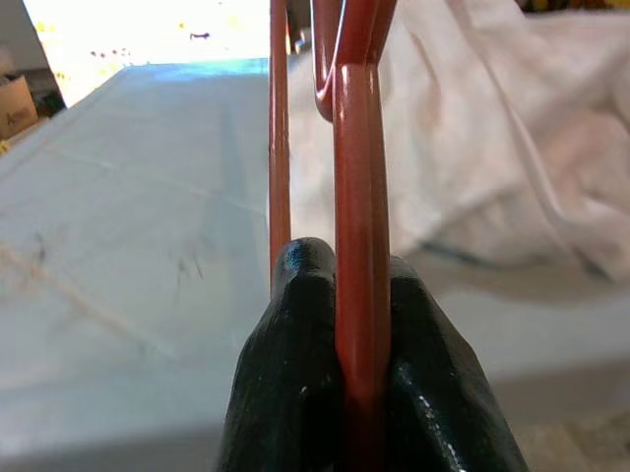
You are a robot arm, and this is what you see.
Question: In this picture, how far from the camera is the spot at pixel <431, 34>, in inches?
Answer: The spot at pixel <431, 34> sits about 6.8 inches away.

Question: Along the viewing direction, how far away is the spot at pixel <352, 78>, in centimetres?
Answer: Roughly 6.2 centimetres from the viewpoint.

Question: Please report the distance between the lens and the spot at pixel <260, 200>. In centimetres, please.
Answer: Somewhere near 26.0 centimetres.

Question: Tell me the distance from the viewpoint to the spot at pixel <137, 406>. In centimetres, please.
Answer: About 14.2 centimetres from the camera.

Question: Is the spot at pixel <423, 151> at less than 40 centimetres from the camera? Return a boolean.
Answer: true

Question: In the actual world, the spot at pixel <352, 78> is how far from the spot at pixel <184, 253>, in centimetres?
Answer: ~18.1 centimetres

